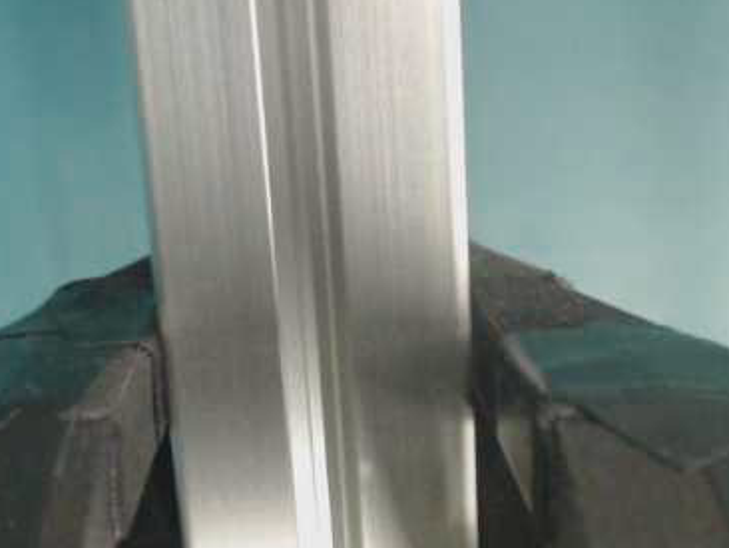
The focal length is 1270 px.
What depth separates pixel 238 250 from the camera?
117mm

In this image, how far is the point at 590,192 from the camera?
1.011 feet

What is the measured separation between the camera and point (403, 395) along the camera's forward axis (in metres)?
0.122

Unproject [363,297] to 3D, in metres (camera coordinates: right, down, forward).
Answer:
(0.000, 0.002, 0.119)

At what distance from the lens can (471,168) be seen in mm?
306

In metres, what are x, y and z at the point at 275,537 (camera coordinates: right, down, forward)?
(-0.009, 0.026, 0.125)

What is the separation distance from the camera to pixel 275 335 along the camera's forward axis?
119 mm

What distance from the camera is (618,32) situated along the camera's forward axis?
297mm

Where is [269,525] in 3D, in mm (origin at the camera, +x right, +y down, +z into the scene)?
(-9, 24, 125)

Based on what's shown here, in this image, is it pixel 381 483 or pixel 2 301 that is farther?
pixel 2 301

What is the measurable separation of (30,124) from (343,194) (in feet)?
0.662

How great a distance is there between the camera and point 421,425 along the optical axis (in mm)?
123

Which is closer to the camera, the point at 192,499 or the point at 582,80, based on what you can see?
the point at 192,499

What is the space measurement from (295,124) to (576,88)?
196 millimetres

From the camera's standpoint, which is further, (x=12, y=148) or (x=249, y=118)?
(x=12, y=148)

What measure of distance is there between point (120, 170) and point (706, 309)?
0.485ft

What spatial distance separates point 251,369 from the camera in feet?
0.393

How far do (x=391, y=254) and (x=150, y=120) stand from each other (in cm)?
2.5

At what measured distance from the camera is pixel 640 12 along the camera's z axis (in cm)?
29.6

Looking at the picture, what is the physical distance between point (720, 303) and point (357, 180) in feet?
0.720

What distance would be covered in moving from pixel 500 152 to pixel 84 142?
0.328ft
